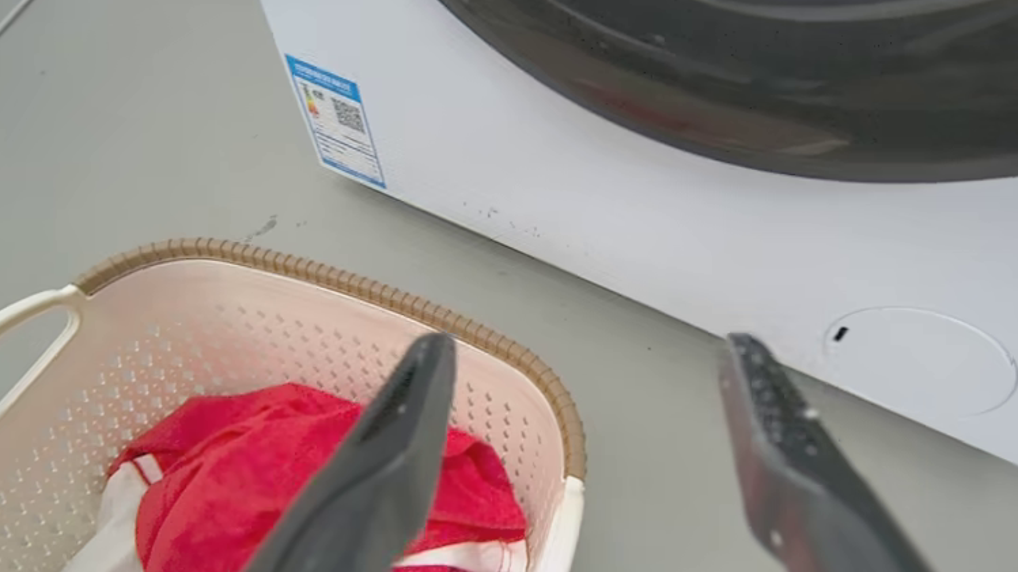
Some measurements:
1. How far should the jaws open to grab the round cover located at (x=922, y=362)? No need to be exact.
Close to 12 cm.
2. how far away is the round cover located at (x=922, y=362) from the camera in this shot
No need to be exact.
Approximately 43 cm.
